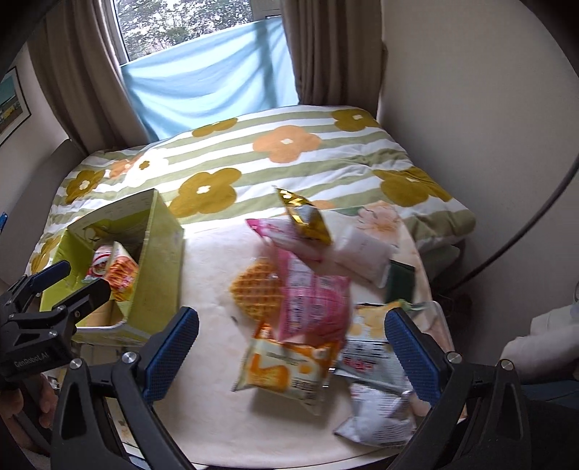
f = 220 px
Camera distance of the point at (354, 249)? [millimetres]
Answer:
I'd say 332 millimetres.
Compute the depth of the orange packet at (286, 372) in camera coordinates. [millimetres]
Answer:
Maybe 229 millimetres.
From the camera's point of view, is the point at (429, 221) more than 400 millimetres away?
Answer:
yes
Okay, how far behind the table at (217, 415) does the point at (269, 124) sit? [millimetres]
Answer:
Close to 732 millimetres.
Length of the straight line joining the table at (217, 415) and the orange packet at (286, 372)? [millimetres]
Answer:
Around 140 millimetres.
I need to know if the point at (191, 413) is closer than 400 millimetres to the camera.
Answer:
yes
